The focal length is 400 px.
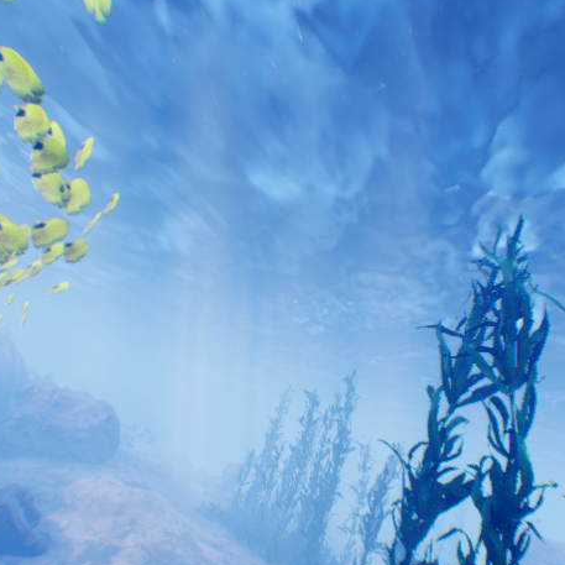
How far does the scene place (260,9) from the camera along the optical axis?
10.0 m

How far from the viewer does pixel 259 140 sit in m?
13.7

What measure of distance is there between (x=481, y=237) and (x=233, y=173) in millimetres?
9380

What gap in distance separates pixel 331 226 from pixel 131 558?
1323 cm

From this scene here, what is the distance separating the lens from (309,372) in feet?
127

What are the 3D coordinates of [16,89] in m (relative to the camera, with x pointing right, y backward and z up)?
(-2.61, -4.25, 1.87)

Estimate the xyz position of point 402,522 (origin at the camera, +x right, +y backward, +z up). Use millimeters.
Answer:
(1622, -4959, -3239)

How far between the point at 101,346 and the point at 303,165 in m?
68.8

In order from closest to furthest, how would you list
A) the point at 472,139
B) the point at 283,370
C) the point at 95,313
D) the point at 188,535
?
the point at 472,139
the point at 188,535
the point at 283,370
the point at 95,313

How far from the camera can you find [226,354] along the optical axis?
143ft

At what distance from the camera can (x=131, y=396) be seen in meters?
52.9

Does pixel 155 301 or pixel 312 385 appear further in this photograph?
pixel 312 385

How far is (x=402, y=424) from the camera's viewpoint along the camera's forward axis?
45.9m

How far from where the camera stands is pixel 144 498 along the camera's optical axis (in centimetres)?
1432

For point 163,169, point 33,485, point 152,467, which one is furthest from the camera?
point 152,467

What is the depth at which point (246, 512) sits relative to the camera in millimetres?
20043

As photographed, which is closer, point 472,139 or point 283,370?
point 472,139

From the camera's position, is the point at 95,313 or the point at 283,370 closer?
the point at 283,370

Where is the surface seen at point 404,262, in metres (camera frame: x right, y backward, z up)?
(5.21, -16.69, 0.77)

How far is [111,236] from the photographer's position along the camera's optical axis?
25.2m

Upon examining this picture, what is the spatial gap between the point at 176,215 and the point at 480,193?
13.7 meters

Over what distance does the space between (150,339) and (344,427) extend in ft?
132

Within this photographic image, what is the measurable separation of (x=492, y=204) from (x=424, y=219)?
2273 millimetres
